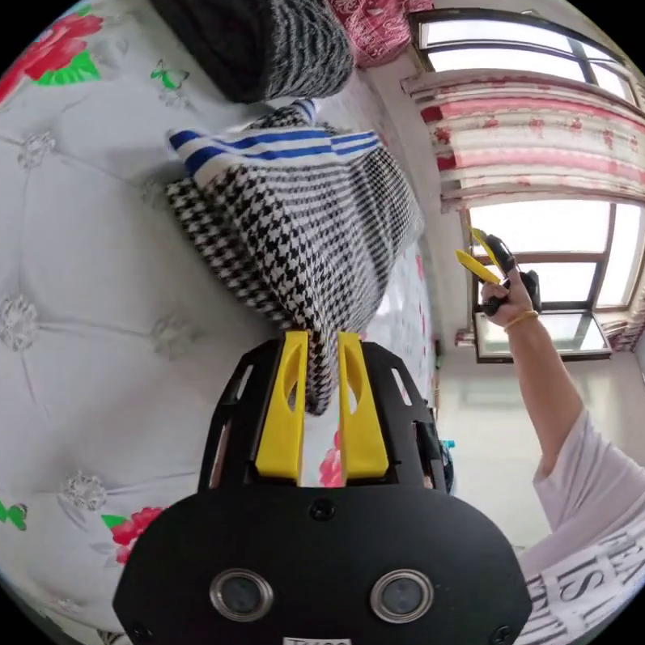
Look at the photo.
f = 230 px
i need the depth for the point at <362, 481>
0.058m

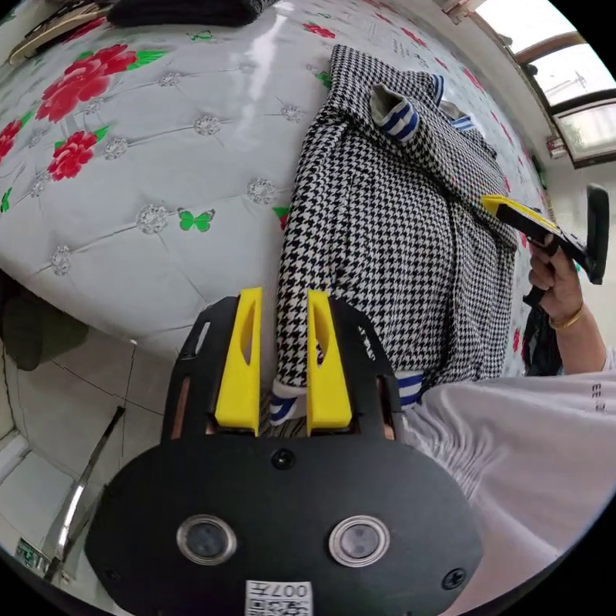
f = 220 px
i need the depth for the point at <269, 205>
0.227m

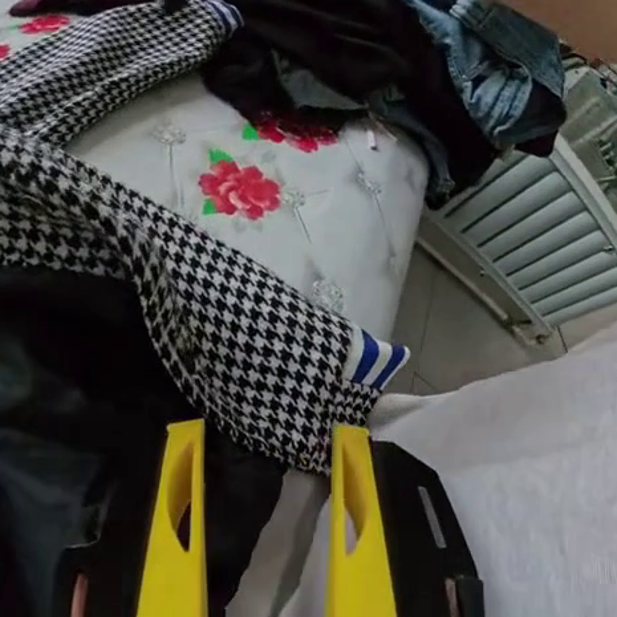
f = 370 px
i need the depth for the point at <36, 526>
0.148m

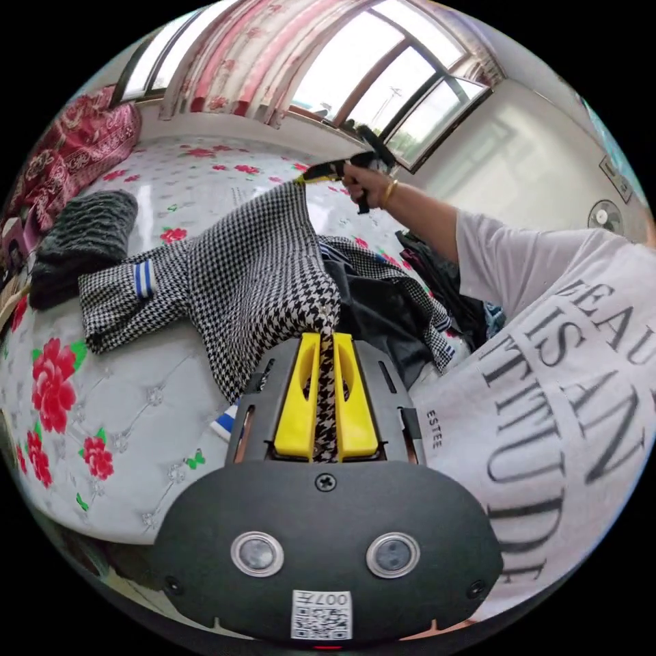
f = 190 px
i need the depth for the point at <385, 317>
0.571m

